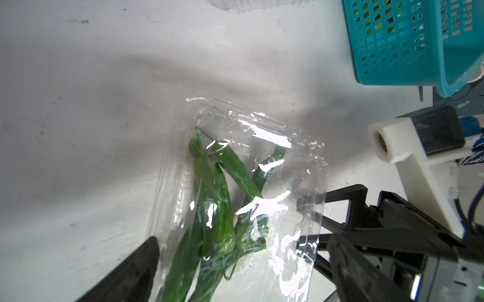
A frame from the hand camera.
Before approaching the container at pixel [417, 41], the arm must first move twenty-one centimetres right and ten centimetres up.
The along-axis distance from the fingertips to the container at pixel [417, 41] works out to seventeen centimetres.
